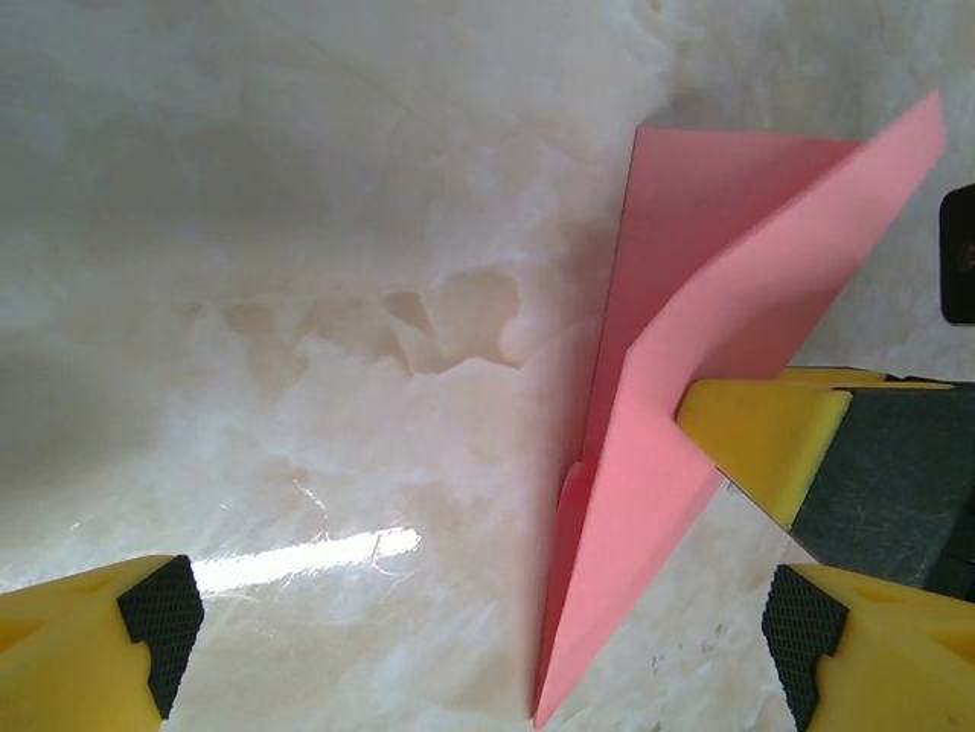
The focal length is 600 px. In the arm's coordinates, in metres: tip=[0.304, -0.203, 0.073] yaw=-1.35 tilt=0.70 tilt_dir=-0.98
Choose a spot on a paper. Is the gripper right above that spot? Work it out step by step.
Paper: pixel (786, 244)
Where the gripper would land: (325, 472)
Gap right in the picture: about 0.108 m
Gap up in the picture: about 0.052 m
Picture right, in the arm's axes = (cos(yaw), sin(yaw)) = (cos(-1.35), sin(-1.35)) = (0.219, -0.976)
Picture up, in the arm's axes = (-sin(yaw), cos(yaw)) = (0.976, 0.219)
Move = gap right * picture right + gap up * picture up = 0.108 * (0.219, -0.976) + 0.052 * (0.976, 0.219) = (0.074, -0.094) m
Target = tip + move = (0.304, -0.203) + (0.074, -0.094) = (0.378, -0.297) m
Length of the move = sqrt(0.074^2 + (-0.094)^2) = 0.120 m
Lined up (within 0.02 m)? 0.120 >= 0.02, so no
